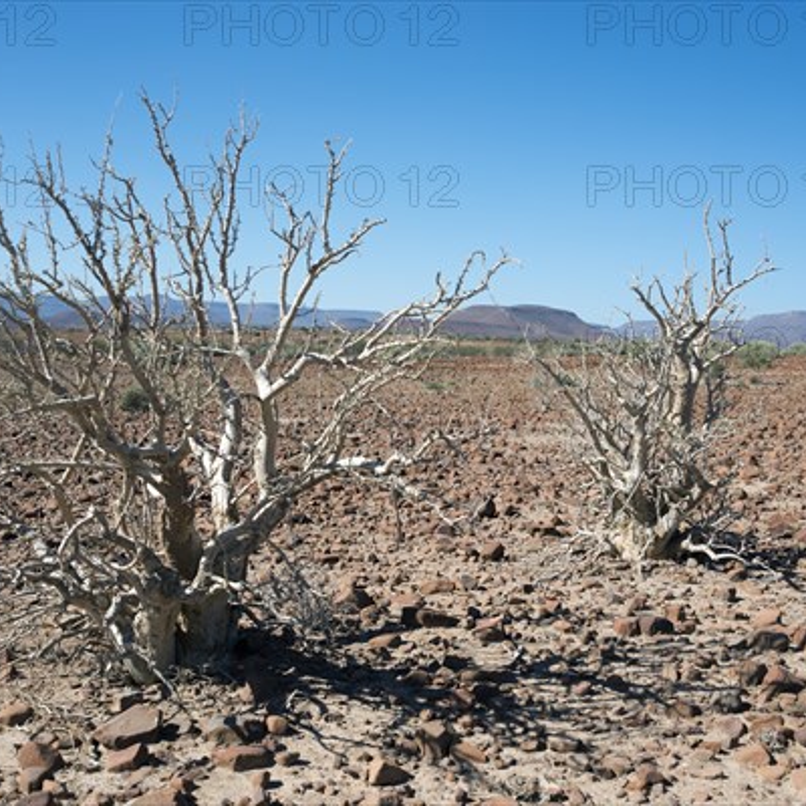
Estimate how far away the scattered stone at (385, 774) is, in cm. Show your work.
Edges: (366, 772), (411, 775)
Actual span ≈ 16.5 cm
Span in the image = sqrt((411 - 366)^2 + (775 - 772)^2) = 45 px
Focal length ≈ 970 px
Depth = focal length * actual span / span in the image = 970 * 16.5 / 45 = 355.7 cm
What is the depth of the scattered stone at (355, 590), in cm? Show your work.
Edges: (330, 598), (373, 598)
Actual span ≈ 24.8 cm
Span in the image = 373 - 330 = 43 px
Depth = focal length * actual span / span in the image = 970 * 24.8 / 43 = 559.4 cm
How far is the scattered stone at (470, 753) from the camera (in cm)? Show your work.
Edges: (452, 746), (489, 760)
Actual span ≈ 15.2 cm
Span in the image = sqrt((489 - 452)^2 + (760 - 746)^2) = 40 px
Depth = focal length * actual span / span in the image = 970 * 15.2 / 40 = 368.6 cm
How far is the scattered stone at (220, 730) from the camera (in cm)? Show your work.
Edges: (201, 730), (241, 730)
Actual span ≈ 15.9 cm
Span in the image = 241 - 201 = 40 px
Depth = focal length * actual span / span in the image = 970 * 15.9 / 40 = 385.6 cm
